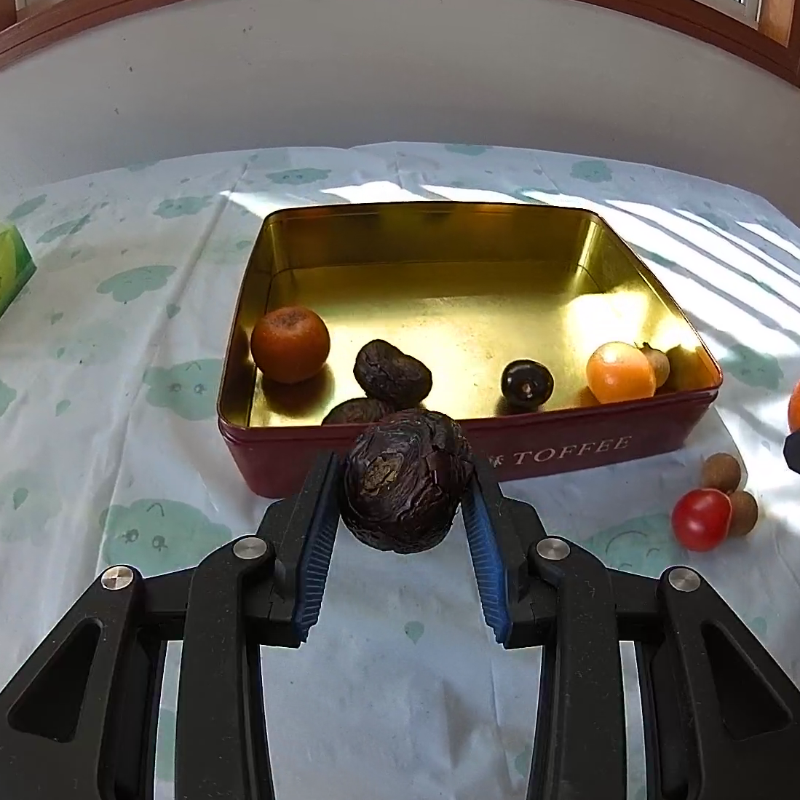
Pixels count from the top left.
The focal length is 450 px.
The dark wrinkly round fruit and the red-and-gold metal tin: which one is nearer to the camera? the dark wrinkly round fruit
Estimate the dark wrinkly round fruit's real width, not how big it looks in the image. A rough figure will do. 3 centimetres
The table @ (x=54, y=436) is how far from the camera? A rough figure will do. 20 centimetres
